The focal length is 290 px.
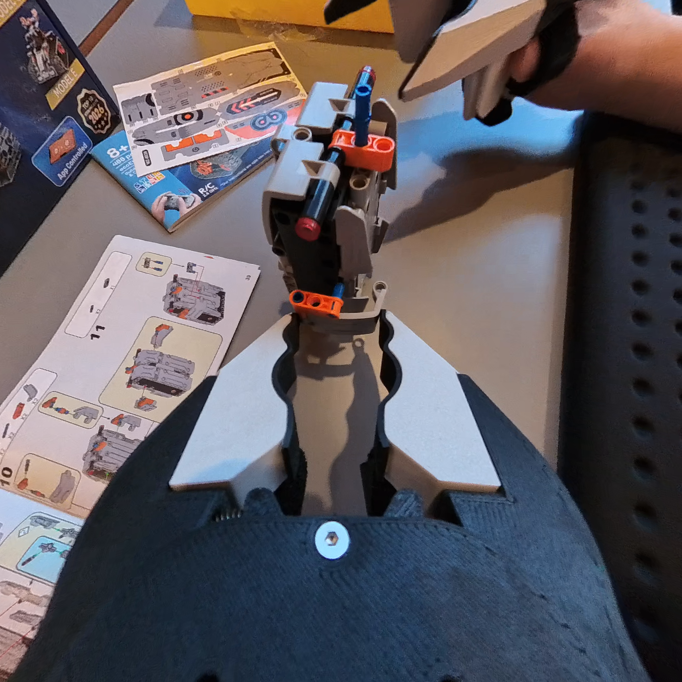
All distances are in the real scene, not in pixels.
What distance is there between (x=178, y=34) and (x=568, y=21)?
0.384 meters

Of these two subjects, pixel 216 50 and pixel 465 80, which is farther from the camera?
pixel 216 50

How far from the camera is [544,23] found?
12.9cm

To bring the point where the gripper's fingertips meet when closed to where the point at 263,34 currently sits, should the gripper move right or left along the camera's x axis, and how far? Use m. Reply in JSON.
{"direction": "left", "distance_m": 0.081}

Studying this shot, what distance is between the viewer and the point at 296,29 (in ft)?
0.953

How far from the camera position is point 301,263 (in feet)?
0.431

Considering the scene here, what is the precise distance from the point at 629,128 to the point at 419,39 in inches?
7.35

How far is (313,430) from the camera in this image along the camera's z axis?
0.179 meters

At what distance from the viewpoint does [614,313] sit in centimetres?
17.4

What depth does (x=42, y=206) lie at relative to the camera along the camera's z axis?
23.5 cm

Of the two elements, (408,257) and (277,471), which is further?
(408,257)

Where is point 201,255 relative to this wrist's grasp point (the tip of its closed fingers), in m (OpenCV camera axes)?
(-0.108, -0.052, 0.071)

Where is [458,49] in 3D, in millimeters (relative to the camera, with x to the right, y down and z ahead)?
(52, -129, 127)

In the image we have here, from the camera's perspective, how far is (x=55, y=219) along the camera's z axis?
239 mm

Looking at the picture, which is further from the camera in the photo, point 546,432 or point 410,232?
point 410,232

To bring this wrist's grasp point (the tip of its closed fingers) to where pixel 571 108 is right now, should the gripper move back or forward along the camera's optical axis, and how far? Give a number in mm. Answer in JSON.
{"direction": "forward", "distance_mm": 69}

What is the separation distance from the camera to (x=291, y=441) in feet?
0.243

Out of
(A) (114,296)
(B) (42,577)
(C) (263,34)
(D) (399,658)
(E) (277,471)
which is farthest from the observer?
(C) (263,34)

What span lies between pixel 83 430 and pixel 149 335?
69mm

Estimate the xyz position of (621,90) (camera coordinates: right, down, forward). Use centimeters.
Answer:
(20.1, -18.0, 20.5)

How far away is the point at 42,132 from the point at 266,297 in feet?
0.711

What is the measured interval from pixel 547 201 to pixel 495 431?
0.238 metres

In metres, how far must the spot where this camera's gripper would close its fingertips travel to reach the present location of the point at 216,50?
0.354

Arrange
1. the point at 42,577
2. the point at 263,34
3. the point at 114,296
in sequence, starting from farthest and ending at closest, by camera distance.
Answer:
the point at 263,34
the point at 114,296
the point at 42,577

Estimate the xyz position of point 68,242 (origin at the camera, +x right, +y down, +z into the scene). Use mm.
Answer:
(-221, -80, 232)

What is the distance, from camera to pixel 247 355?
4.06 inches

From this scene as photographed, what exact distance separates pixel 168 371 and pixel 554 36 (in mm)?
283
